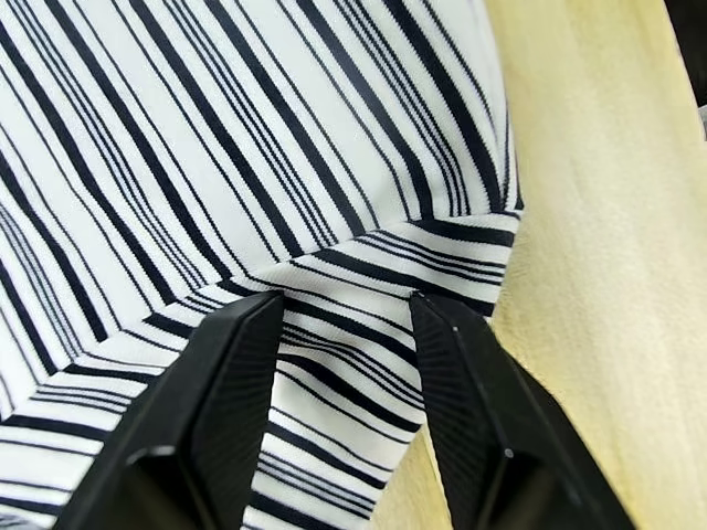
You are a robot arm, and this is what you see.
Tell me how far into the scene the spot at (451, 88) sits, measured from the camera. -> approximately 0.093 m
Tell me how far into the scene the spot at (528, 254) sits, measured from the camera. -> approximately 0.098 m
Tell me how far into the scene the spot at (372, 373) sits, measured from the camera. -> approximately 0.102 m
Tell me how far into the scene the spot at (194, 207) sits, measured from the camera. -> approximately 0.099 m
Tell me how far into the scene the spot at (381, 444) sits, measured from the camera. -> approximately 0.104 m
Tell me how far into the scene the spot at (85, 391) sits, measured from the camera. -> approximately 0.103 m
